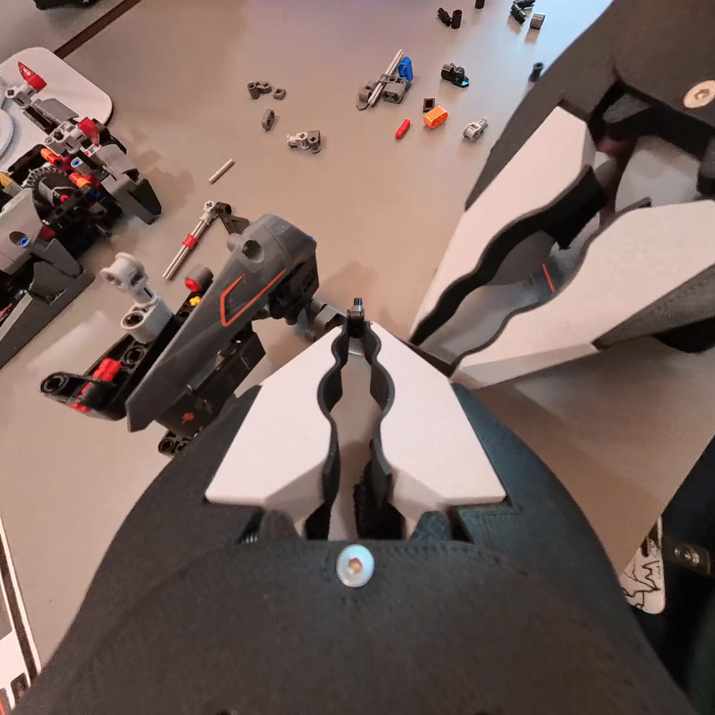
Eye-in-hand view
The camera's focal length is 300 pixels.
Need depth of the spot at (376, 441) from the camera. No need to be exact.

8 cm

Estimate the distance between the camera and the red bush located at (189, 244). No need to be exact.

20 cm

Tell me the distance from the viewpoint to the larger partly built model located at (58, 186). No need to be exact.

22 cm

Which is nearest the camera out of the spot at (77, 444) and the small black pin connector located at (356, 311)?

the small black pin connector located at (356, 311)

